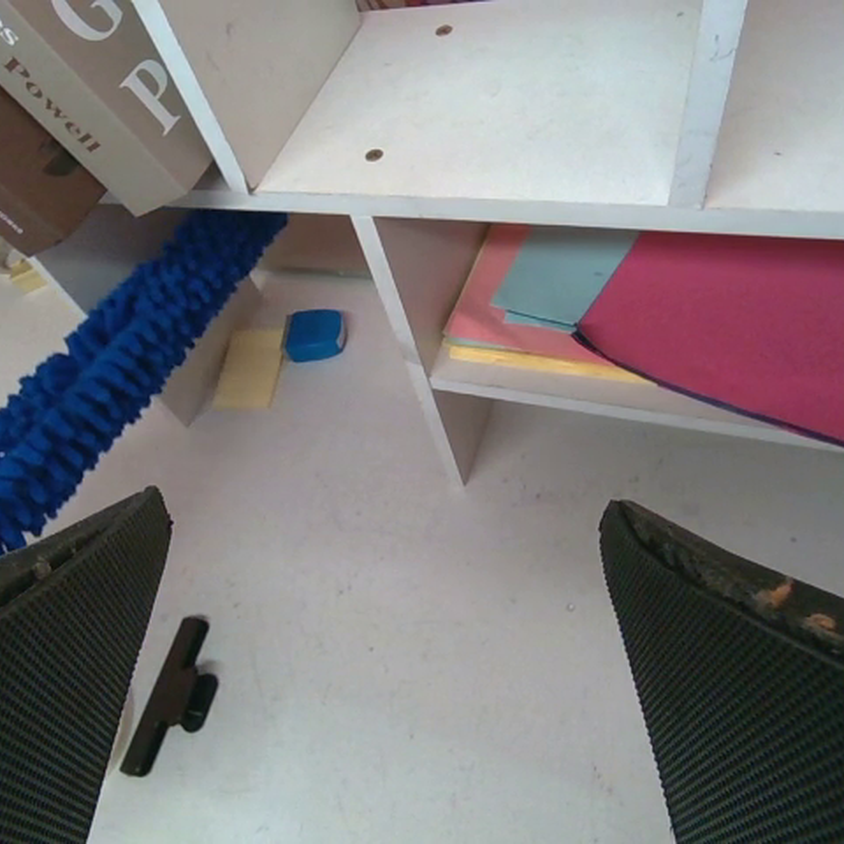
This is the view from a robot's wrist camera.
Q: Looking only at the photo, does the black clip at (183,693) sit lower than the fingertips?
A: yes
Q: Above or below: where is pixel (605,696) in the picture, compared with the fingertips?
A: below
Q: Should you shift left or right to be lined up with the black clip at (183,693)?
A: left
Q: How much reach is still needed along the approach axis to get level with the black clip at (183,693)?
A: 6.8 centimetres
